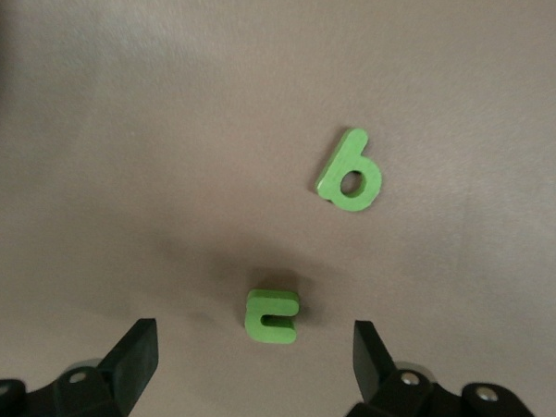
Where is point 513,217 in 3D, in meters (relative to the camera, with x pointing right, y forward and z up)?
(0.107, 0.162, -0.004)

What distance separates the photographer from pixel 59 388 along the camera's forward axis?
0.332ft

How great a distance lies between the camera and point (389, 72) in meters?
0.148

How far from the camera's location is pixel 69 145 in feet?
0.501

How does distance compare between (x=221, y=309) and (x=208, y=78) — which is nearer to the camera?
(x=208, y=78)

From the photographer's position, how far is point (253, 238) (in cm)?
16.3

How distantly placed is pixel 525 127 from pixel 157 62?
0.517ft

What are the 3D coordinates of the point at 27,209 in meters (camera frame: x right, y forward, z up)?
(-0.112, 0.158, 0.000)

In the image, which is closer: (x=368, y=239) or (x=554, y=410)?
(x=368, y=239)

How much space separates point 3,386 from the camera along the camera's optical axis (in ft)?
0.326

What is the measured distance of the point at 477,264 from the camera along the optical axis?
0.547 ft

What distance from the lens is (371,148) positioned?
15.5 centimetres

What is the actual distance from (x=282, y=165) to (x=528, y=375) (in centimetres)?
16.4

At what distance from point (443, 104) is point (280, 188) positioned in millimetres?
78

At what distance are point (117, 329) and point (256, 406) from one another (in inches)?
3.15

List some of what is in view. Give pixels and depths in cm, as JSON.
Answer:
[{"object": "green hooked letter", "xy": [273, 315], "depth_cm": 17.3}]

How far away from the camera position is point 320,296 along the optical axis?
0.556ft

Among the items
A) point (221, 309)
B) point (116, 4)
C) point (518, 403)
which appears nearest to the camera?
point (518, 403)
